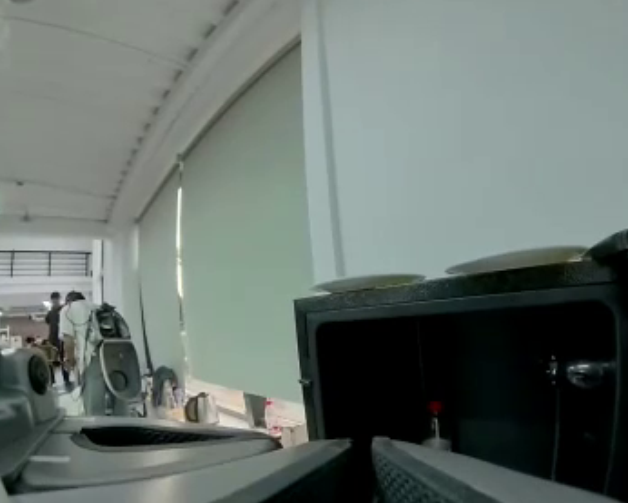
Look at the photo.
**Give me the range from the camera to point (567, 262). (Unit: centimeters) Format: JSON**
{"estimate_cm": 17}

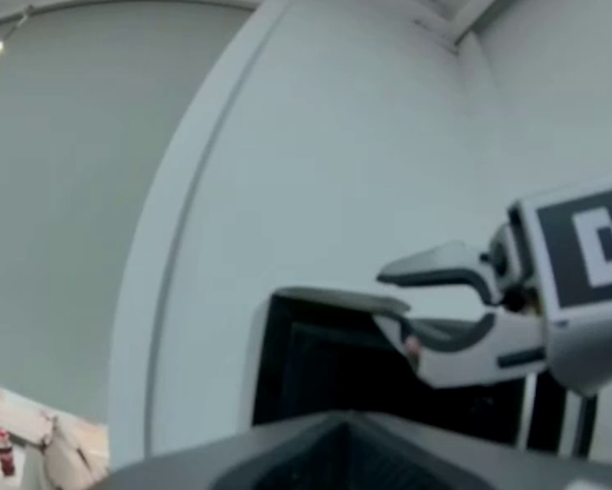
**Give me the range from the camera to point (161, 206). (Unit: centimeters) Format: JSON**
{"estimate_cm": 57}

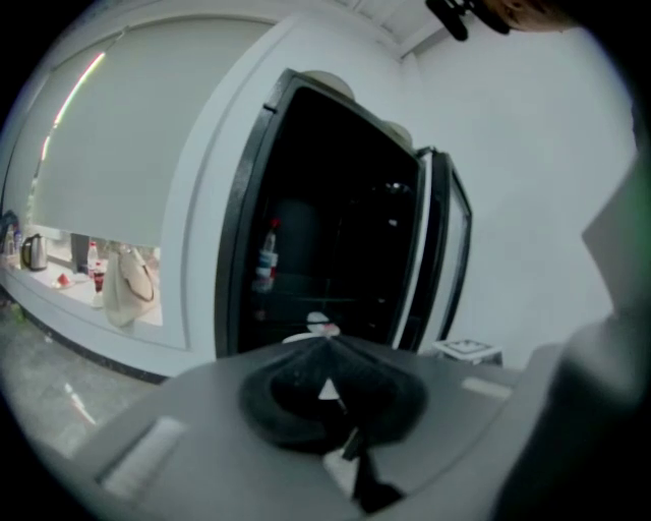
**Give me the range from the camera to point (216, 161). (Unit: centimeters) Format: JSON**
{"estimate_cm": 41}

